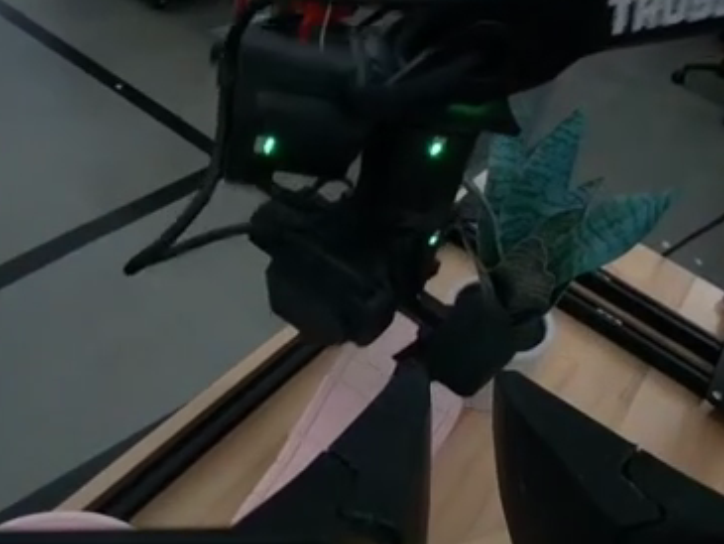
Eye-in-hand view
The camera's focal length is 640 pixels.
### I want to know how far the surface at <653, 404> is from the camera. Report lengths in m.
0.593 metres

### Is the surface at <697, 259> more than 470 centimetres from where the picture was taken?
no

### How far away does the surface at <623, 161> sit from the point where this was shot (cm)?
264.7 centimetres

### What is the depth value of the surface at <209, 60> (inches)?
104.8 inches

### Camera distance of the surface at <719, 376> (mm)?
603 millimetres

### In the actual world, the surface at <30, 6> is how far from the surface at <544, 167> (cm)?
286.0 centimetres

